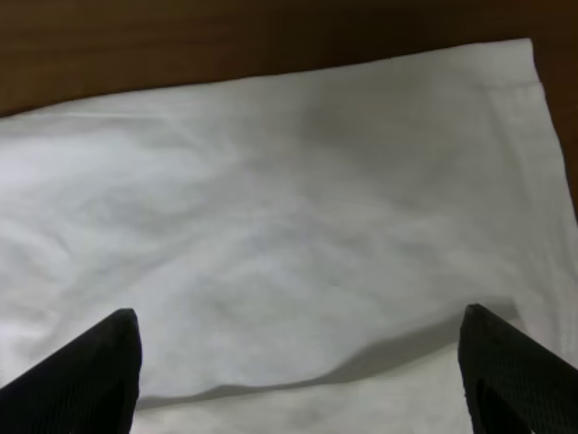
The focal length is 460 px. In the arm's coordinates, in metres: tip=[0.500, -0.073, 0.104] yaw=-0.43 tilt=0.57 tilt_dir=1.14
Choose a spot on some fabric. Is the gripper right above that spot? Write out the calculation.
Fabric: at (301, 355)
Spot straight below the gripper: (297, 291)
Offset right in the image ≈ 0.001 m
Offset up in the image ≈ -0.027 m
Image right, in the arm's axes = (cos(yaw), sin(yaw)) = (cos(-0.43), sin(-0.43)) = (0.909, -0.417)
Image up, in the arm's axes = (-sin(yaw), cos(yaw)) = (0.417, 0.909)
Move = offset right × image right + offset up × image up = 0.001 × (0.909, -0.417) + (-0.027) × (0.417, 0.909) = (-0.010, -0.025) m
New position = tip + move = (0.500, -0.073) + (-0.010, -0.025) = (0.490, -0.098) m
Distance to move = √((-0.010)² + (-0.025)²) = 0.027 m
Lined up (within 0.02 m)? 0.027 ≥ 0.02, so no
